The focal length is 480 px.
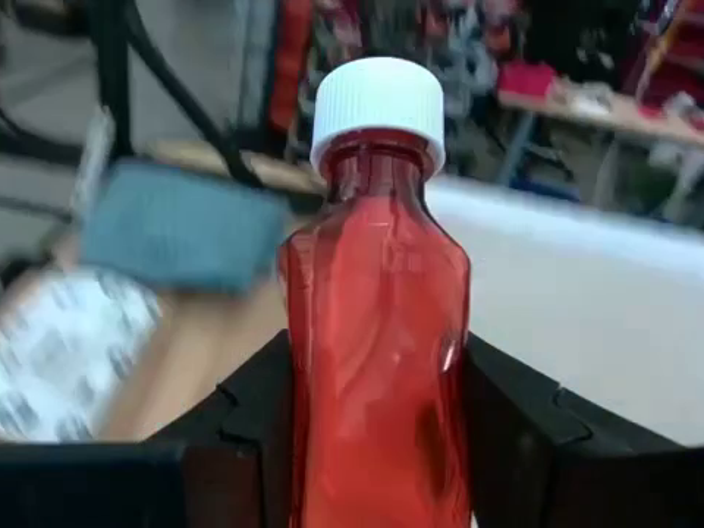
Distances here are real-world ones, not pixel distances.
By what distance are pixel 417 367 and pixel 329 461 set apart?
0.84 inches

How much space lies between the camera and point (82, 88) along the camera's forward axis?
259.1 centimetres

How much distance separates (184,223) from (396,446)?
1.679ft

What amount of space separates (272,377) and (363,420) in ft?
0.055

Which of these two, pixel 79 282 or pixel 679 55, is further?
pixel 679 55

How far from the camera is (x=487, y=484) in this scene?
0.081 metres

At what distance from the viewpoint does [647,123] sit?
209.1 centimetres

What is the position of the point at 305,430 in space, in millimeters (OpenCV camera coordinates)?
(-8, 29, 82)

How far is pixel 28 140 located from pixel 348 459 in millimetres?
790

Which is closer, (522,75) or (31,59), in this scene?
(522,75)

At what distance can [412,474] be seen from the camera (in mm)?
80

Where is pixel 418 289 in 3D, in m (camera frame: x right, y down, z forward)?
(0.012, 0.005, 0.085)

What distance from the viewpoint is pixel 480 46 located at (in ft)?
6.241

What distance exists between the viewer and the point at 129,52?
0.595 meters

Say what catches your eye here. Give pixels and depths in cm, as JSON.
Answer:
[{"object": "red bottle", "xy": [376, 294], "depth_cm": 8.3}]

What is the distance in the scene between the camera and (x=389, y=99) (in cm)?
9.3

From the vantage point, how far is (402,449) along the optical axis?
0.261 ft
